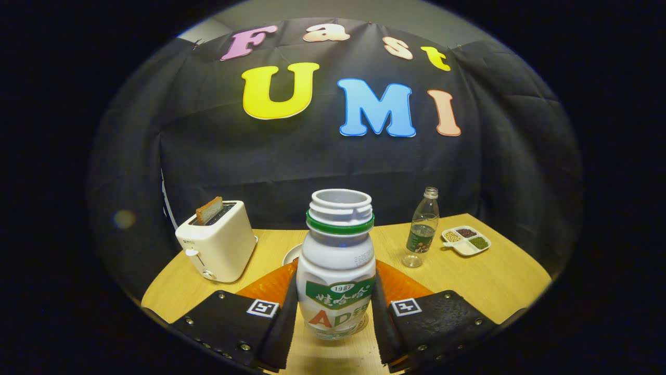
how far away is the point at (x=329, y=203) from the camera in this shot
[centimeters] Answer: About 9.0 cm
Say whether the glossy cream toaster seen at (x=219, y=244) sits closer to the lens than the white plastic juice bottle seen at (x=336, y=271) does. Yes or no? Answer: No
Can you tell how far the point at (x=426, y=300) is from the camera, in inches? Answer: About 2.5 in
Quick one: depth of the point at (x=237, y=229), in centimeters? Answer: About 36.3 cm
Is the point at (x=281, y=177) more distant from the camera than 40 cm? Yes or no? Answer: Yes
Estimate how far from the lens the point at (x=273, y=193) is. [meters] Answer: About 0.618 m
